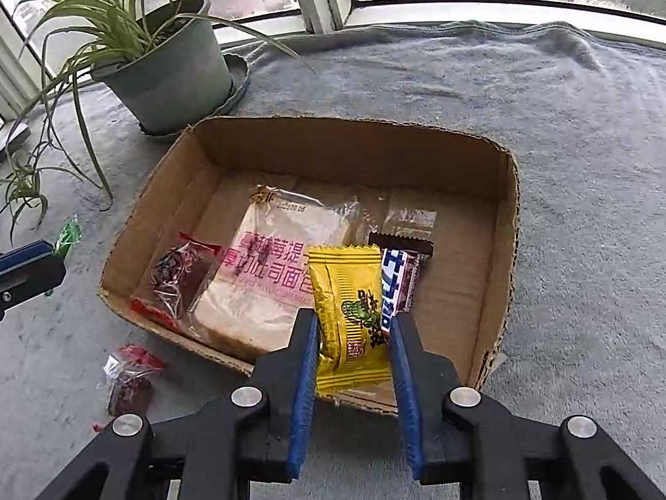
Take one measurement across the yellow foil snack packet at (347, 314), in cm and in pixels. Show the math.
Real size ≈ 4.6 cm
Opposite edges: (343, 246), (353, 388)
Size in the image = sqrt((353 - 343)^2 + (388 - 246)^2) = 142 px
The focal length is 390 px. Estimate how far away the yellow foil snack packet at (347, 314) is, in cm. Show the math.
Distance = focal length * real size / size in the image = 390 * 4.6 / 142 = 12.6 cm
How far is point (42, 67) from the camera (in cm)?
26.4
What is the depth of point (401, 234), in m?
0.272
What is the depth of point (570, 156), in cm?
28.4
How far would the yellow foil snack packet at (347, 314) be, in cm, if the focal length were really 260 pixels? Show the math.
Distance = focal length * real size / size in the image = 260 * 4.6 / 142 = 8.4 cm
